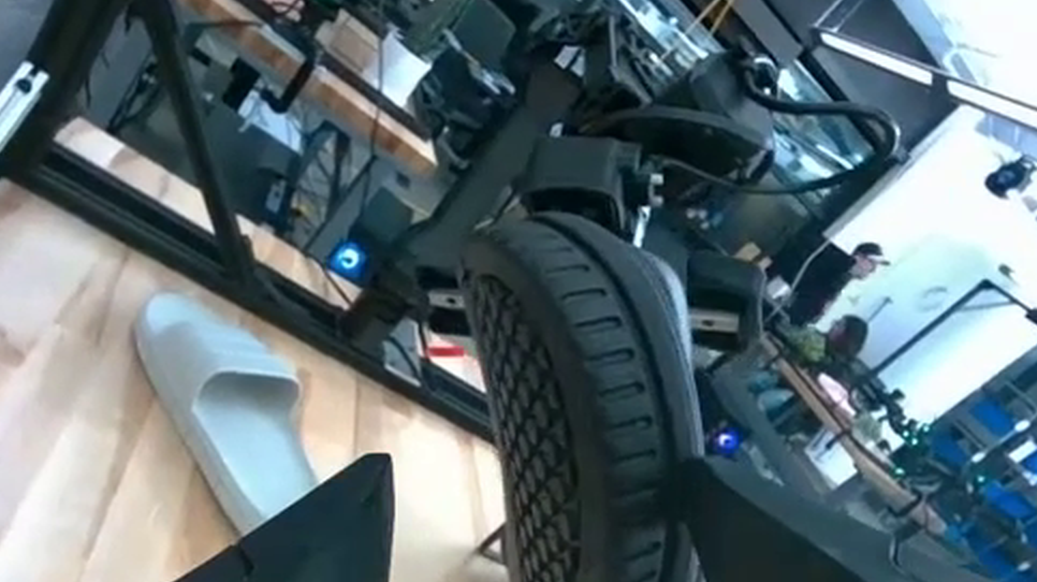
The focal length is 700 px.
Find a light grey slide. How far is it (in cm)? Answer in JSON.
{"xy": [228, 389], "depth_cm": 55.1}
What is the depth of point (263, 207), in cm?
219.8
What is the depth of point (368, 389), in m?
0.764
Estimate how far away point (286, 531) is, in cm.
7.8
